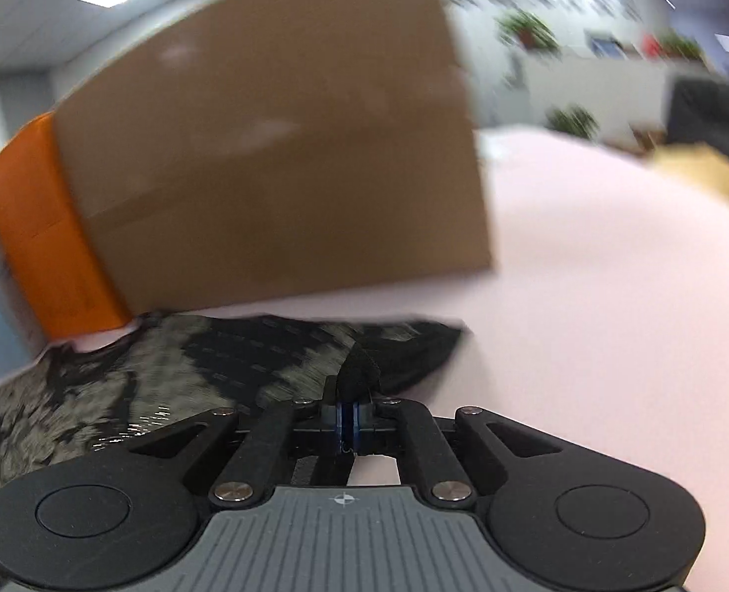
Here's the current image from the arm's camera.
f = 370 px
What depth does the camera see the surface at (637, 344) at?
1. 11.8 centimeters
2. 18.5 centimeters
2. 18.5 centimeters
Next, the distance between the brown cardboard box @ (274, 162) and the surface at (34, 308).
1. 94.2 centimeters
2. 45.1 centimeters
2. 45.1 centimeters
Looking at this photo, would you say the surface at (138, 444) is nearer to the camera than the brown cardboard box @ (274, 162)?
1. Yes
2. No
1. Yes
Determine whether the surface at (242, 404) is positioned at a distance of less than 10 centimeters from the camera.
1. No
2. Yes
1. No
